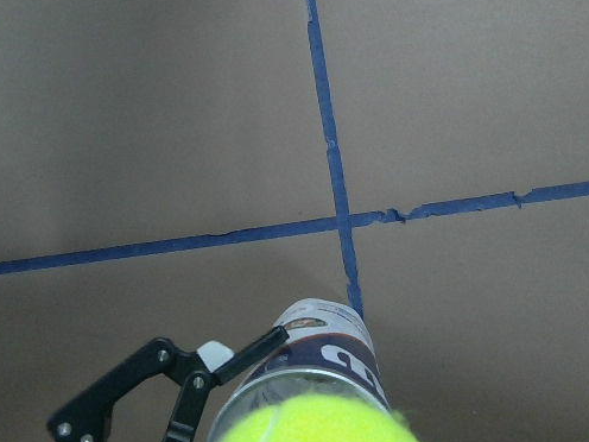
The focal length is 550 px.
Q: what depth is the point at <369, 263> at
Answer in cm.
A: 42.2 centimeters
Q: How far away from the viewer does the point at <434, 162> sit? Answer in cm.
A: 42.1 centimeters
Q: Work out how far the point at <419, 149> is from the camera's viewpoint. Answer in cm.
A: 42.3 centimeters
